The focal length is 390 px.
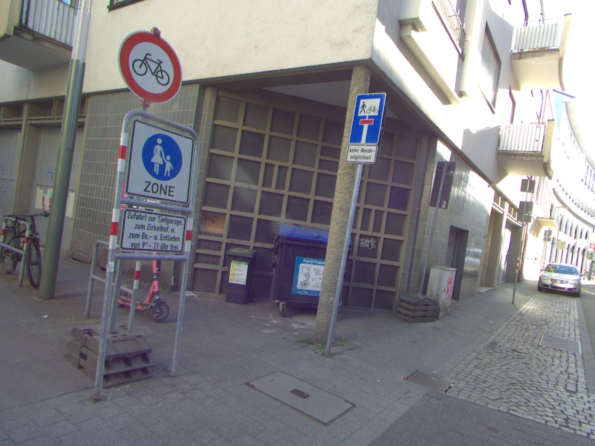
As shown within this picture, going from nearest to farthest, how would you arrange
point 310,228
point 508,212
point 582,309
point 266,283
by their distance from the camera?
point 310,228, point 266,283, point 582,309, point 508,212

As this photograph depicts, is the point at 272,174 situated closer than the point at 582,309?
Yes

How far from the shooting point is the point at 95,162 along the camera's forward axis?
9.01 metres

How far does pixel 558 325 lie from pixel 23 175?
14.6m

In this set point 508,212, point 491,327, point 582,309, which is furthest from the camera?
point 508,212

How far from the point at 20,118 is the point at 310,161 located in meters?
10.2

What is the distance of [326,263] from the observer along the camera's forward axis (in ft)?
17.1

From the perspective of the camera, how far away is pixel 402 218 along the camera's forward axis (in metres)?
7.76

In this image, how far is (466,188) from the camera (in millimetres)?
9762

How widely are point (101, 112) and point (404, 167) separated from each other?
264 inches

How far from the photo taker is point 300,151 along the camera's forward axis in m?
7.42

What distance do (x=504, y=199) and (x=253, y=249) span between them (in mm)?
11865

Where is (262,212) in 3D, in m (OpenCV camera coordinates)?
(-0.64, -0.19, 7.37)

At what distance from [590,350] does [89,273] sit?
31.3 feet

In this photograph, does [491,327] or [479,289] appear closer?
[491,327]

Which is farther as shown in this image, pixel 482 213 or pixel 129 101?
pixel 482 213

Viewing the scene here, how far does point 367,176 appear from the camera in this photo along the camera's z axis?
752 centimetres

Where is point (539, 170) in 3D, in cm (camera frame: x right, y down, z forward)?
(812, -170, 1256)

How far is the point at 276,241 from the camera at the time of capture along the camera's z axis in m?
7.10

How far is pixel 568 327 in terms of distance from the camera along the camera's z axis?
8.79 meters

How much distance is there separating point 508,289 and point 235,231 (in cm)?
1385

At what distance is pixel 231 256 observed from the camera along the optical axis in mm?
6857

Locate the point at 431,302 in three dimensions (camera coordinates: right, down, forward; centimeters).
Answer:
(255, 147, 728)
